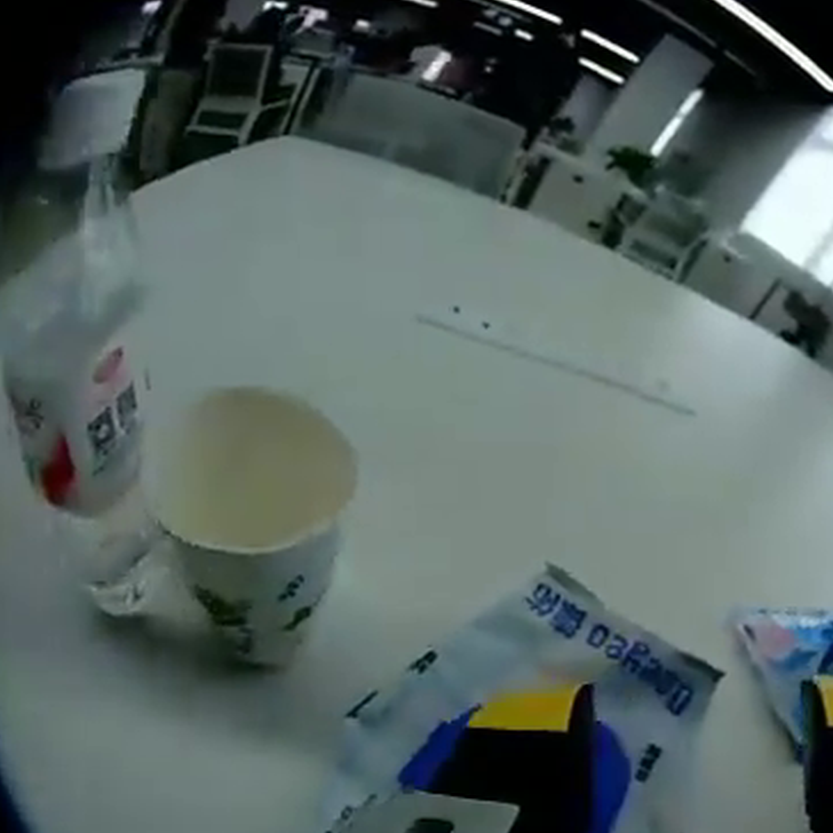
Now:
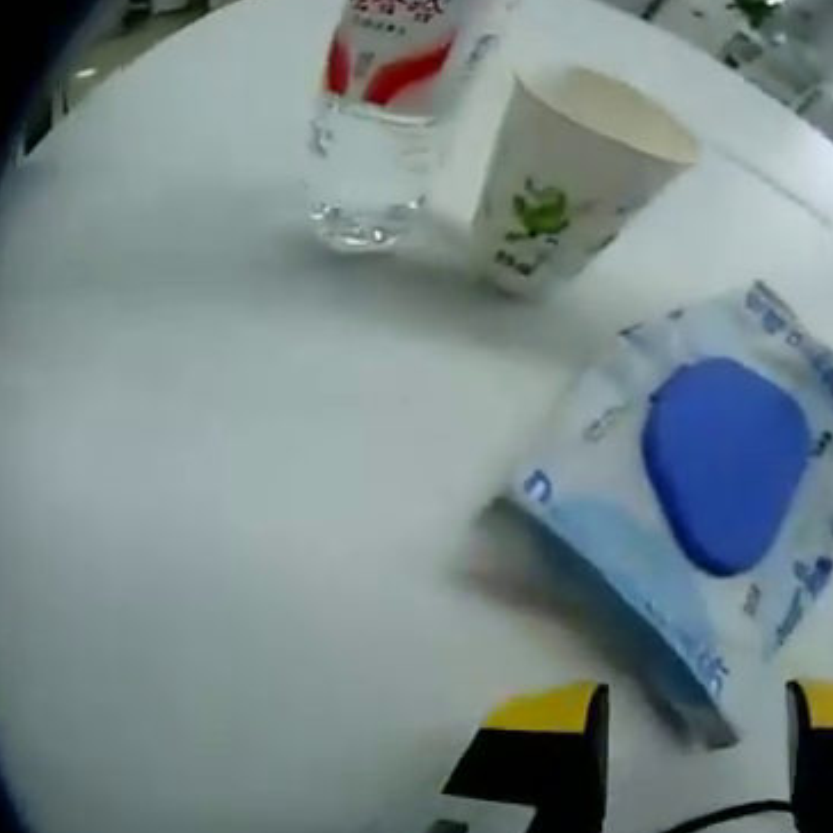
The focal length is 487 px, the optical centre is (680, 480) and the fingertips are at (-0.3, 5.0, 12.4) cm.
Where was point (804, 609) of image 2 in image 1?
out of view
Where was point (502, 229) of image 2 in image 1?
[207, 614]
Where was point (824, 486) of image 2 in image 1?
[651, 816]
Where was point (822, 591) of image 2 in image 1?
out of view
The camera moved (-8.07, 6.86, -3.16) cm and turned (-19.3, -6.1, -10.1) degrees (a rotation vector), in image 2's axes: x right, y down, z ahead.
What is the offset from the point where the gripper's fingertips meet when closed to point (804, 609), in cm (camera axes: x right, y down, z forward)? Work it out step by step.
Match in image 1: out of view, so can't triangulate
Estimated depth ~ 18.7 cm
Right of the camera ~ 5.0 cm
Down from the camera ~ 5.2 cm
From the fingertips = (right, down, depth) - fingertips = (5.0, 5.2, 18.7) - (-0.3, 5.0, 12.4) = (5.3, 0.2, 6.3) cm
Between the fingers? no
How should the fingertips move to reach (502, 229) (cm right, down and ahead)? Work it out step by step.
Match in image 1: (207, 614)
Lens distortion: too large to triangulate
Estimated depth ~ 14.6 cm
Right of the camera ~ -6.3 cm
Down from the camera ~ -8.8 cm
From the fingertips = (right, down, depth) - fingertips = (-6.3, -8.8, 14.6) - (-0.3, 5.0, 12.4) = (-6.0, -13.8, 2.2) cm
Between the fingers? no
